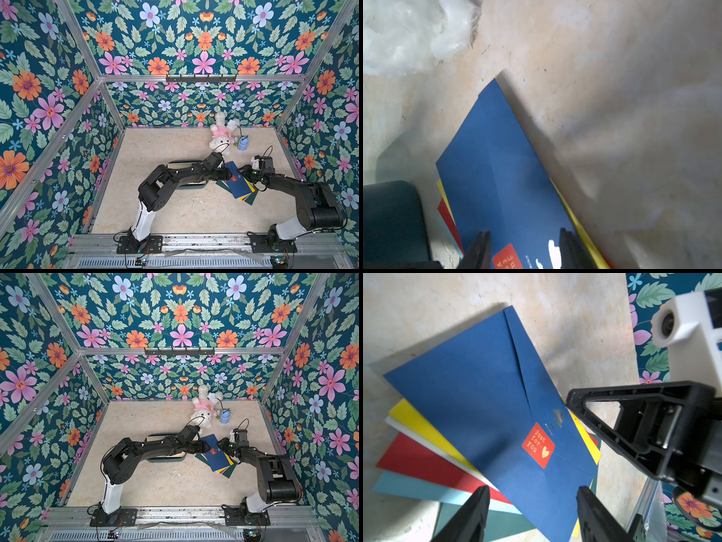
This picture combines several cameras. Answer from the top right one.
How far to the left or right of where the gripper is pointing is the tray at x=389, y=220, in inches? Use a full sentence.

The left-right offset of the tray at x=389, y=220 with respect to the end effector is 5.7 in left.

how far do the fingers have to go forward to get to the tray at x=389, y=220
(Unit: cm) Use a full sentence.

For the fingertips to be even with the tray at x=389, y=220, the arm must advance 9.2 cm.

